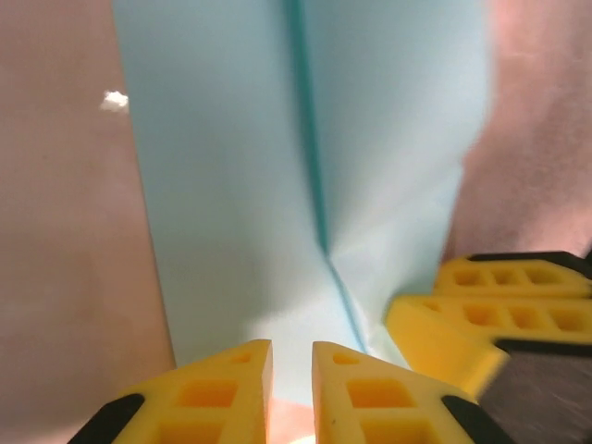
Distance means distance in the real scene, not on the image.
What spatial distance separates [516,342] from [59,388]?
0.105m

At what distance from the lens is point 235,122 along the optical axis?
0.244 feet

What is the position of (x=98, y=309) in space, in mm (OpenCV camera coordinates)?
(-39, 17, 73)

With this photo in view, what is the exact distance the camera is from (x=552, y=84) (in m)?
0.145

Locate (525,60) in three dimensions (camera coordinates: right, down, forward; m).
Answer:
(0.084, -0.059, 0.128)

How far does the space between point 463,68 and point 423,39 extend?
0.022m

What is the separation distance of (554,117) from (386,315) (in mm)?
118

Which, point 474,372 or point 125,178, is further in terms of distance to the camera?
point 474,372

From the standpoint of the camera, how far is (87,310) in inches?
2.82

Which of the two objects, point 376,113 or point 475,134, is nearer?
point 376,113

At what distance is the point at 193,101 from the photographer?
0.068 m

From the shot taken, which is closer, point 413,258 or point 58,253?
point 58,253

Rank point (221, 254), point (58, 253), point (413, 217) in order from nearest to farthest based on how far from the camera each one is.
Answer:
point (58, 253) → point (221, 254) → point (413, 217)

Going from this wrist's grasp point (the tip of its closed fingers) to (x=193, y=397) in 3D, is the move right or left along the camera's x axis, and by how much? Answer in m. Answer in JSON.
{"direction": "left", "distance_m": 0.020}

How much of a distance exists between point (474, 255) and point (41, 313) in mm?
135

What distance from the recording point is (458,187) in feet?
0.435

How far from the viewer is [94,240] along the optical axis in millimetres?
68

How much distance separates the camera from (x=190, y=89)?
67mm

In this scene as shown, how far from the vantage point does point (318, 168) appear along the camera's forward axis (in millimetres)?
92

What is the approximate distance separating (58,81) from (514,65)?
0.138m

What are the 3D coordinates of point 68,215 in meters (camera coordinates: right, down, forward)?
(-0.039, -0.002, 0.063)

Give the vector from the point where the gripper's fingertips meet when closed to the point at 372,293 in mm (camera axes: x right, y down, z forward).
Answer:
(26, -12, 27)

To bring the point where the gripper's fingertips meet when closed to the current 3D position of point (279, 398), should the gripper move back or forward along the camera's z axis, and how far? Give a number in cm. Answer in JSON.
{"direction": "forward", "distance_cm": 2.5}

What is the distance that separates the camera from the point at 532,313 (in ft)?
0.323

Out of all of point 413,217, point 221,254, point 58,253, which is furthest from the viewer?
point 413,217

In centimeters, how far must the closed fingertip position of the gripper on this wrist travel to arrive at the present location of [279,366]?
2.2

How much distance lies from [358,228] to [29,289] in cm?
8.0
